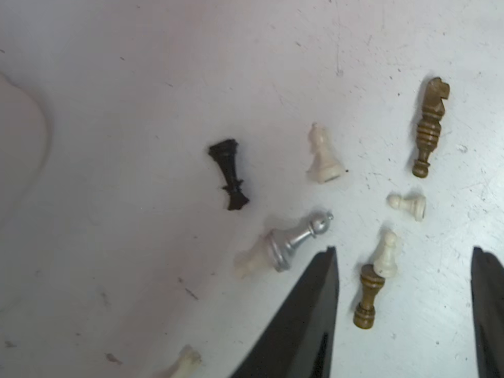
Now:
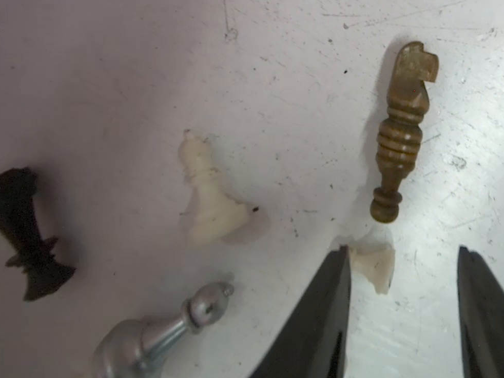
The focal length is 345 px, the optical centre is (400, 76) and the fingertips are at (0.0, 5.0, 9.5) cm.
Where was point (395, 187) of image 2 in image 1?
[426, 158]
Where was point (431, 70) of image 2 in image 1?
[446, 92]
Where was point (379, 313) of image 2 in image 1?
[416, 242]
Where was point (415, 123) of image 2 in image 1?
[437, 120]
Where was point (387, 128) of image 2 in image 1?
[422, 122]
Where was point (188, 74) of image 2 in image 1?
[316, 94]
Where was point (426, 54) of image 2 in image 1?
[443, 83]
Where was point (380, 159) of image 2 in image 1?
[418, 140]
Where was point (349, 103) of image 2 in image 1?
[400, 112]
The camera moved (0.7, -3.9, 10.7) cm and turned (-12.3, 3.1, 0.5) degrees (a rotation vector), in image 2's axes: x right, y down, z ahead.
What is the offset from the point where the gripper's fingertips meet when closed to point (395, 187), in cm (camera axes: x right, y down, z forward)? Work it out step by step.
In image 1: (426, 158)
Lens distortion: small
Corrected for the turn = (426, 158) rotated by (12.3, -3.1, -0.5) degrees = (407, 82)
Parallax in y = 82 - 187 = -105 px
Pixels from centre = 82 - 76 = 6 px
Depth = (focal length · move down - pixels from centre · move ahead) / parallax = (345 · (-3.9) - 6 · 10.7) / (-105) = (-1345.5 - 64.2) / (-105) = -1409.7 / (-105) = 13.4 cm
Right of the camera ≈ -0.2 cm
Down from the camera ≈ 4.1 cm
From the fingertips = (right, down, depth) - fingertips = (-0.2, 4.1, 13.4) - (0.0, 5.0, 9.5) = (-0.2, -0.9, 3.9) cm
Would the fingertips close on that exact spot? no
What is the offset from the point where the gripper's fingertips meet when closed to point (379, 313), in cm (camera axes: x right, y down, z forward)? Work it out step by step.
In image 1: (416, 242)
Lens distortion: small
Corrected for the turn = (416, 242) rotated by (12.3, -3.1, -0.5) degrees = (398, 158)
Parallax in y = 158 - 313 = -155 px
Pixels from centre = 158 - 76 = 82 px
Depth = (focal length · move down - pixels from centre · move ahead) / parallax = (345 · (-3.9) - 82 · 10.7) / (-155) = (-1345.5 - 877.4) / (-155) = -2222.9 / (-155) = 14.3 cm
Right of the camera ≈ -0.9 cm
Down from the camera ≈ 9.2 cm
From the fingertips = (right, down, depth) - fingertips = (-0.9, 9.2, 14.3) - (0.0, 5.0, 9.5) = (-0.9, 4.2, 4.8) cm
Would the fingertips close on that exact spot? no
